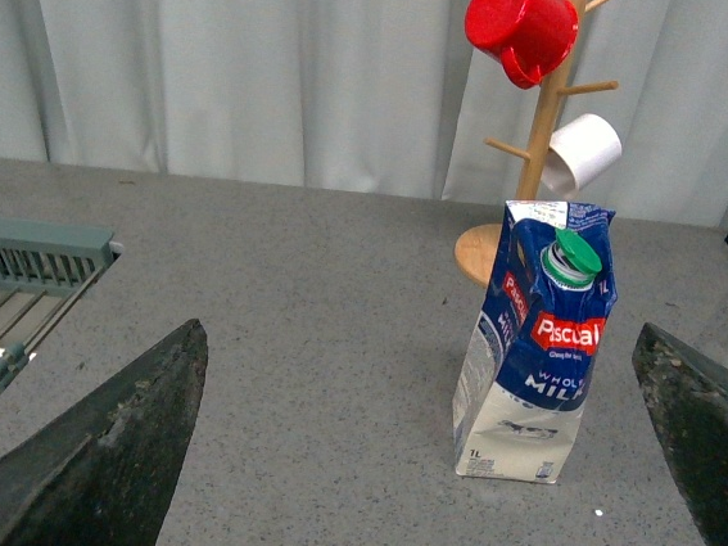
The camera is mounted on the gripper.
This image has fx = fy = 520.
Q: If this photo were turned upside down, which would then appear higher in it: the red cup or the milk?
A: the milk
Q: If the robot must leave behind whichever item appears nearer the bottom of the photo, which of the red cup or the milk does it take?
A: the red cup
